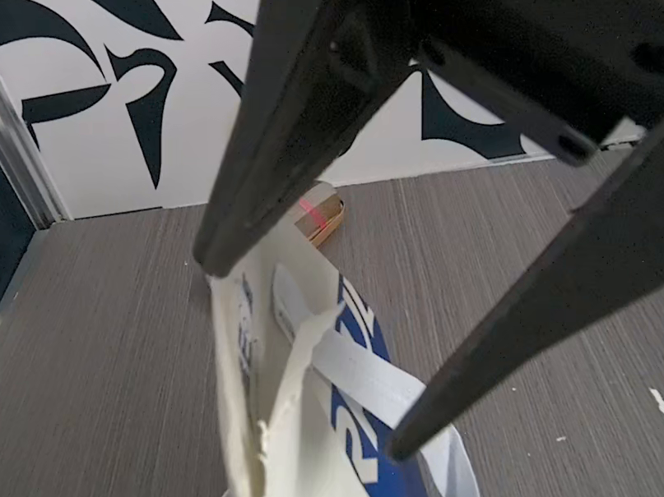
the depth at point <644, 250>?
Answer:
0.10 m
the depth at point <94, 10>?
Answer:
0.53 m
the depth at point <432, 216>?
Answer:
0.58 m
the depth at point <567, 468>?
Answer:
0.38 m
